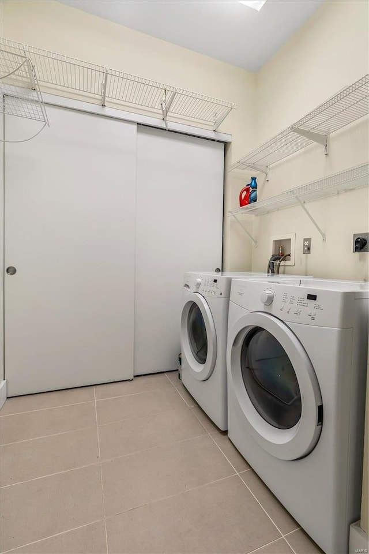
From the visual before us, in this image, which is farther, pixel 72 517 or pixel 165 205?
pixel 165 205

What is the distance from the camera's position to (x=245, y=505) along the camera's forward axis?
1007mm

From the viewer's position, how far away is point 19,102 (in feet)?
5.41

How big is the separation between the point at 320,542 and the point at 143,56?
9.89ft

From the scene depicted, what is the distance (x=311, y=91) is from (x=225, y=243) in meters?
1.28

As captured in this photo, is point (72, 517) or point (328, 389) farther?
point (72, 517)

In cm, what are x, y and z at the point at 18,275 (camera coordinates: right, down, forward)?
(-118, -1, 174)

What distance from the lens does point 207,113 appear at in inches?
86.4

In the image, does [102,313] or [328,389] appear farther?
[102,313]

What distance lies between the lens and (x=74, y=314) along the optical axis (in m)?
1.89

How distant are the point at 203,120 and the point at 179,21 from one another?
2.20ft

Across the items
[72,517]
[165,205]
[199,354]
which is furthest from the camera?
[165,205]

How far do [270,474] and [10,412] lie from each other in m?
1.58

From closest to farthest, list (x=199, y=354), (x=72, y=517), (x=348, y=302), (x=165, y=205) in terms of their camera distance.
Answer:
(x=348, y=302), (x=72, y=517), (x=199, y=354), (x=165, y=205)

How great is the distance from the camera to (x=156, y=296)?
216 centimetres

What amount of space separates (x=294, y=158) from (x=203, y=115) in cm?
92

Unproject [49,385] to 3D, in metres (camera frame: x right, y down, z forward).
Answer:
(-1.02, 0.81, 1.84)

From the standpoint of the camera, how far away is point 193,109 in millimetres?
2150

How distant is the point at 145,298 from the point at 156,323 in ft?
0.83

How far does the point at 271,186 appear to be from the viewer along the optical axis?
2145 mm

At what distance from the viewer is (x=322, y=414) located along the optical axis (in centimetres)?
78

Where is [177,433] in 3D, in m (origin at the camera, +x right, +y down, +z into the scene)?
(-0.04, 0.90, 1.42)

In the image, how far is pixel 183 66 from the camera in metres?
2.11
